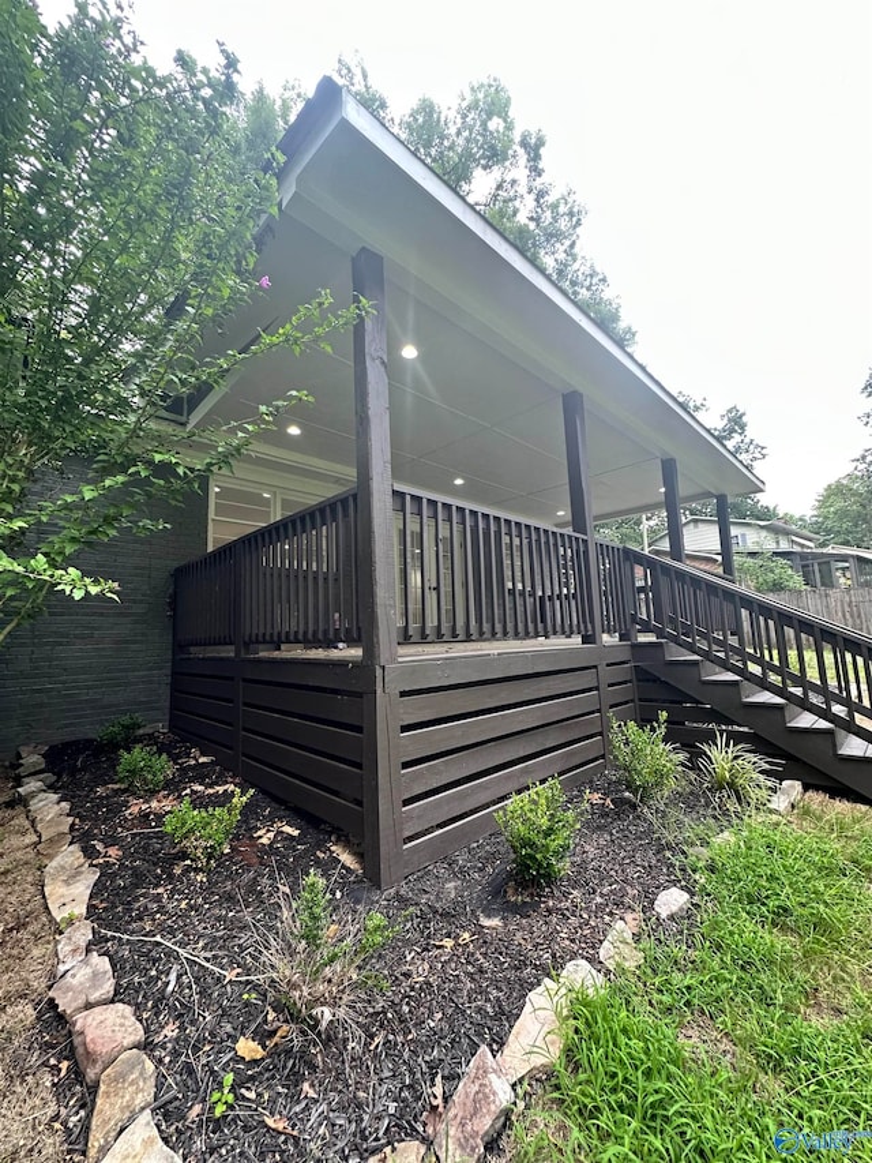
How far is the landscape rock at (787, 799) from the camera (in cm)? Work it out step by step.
Edge pixels: (797, 781), (776, 813)
Actual span ≈ 27.8 cm
Span in pixels = √((797 − 776)² + (813 − 781)²) = 38 px
Focal length ≈ 480 px
Depth = focal length × actual span / span in pixels = 480 × 27.8 / 38 = 351.2 cm
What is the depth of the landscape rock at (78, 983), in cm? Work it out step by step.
Edge pixels: (54, 1003), (112, 969)
Actual span ≈ 23.8 cm
Span in pixels = √((112 − 54)² + (1003 − 969)²) = 67 px
Depth = focal length × actual span / span in pixels = 480 × 23.8 / 67 = 170.5 cm
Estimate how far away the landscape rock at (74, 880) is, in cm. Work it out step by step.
Edge pixels: (70, 845), (70, 920)
Actual span ≈ 35.0 cm
Span in pixels = 920 − 845 = 75 px
Depth = focal length × actual span / span in pixels = 480 × 35.0 / 75 = 224.0 cm
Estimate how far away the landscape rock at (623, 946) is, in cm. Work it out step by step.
Edge pixels: (618, 920), (618, 970)
Actual span ≈ 20.2 cm
Span in pixels = 970 − 920 = 50 px
Depth = focal length × actual span / span in pixels = 480 × 20.2 / 50 = 193.9 cm
